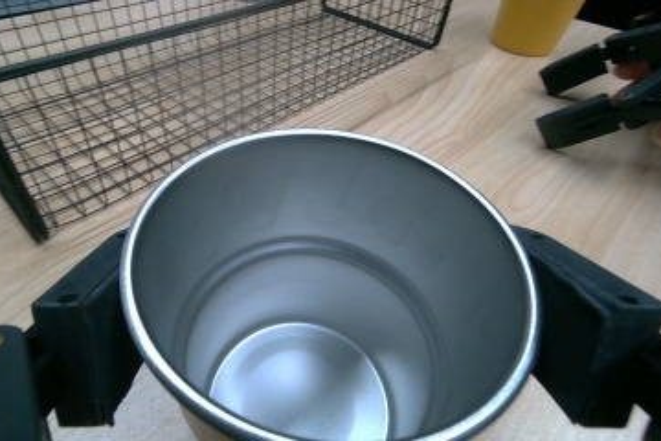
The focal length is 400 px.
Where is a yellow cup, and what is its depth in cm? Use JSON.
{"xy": [531, 21], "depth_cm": 35.7}
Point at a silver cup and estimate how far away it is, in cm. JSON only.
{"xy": [331, 304], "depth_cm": 13.4}
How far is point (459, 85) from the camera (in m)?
0.328
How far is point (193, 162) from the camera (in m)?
0.081
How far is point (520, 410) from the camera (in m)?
0.146
